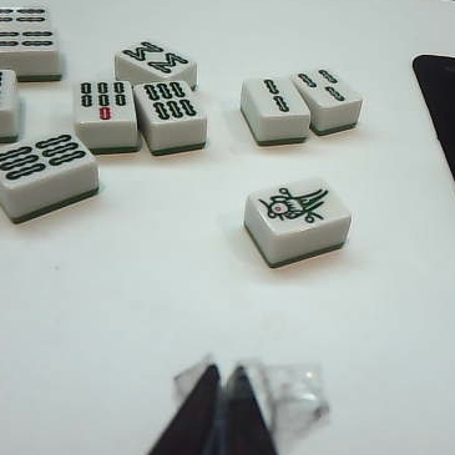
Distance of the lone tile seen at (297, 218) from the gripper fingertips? Estimated at 17.1 centimetres.
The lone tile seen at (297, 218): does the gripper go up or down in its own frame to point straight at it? The gripper should go down.
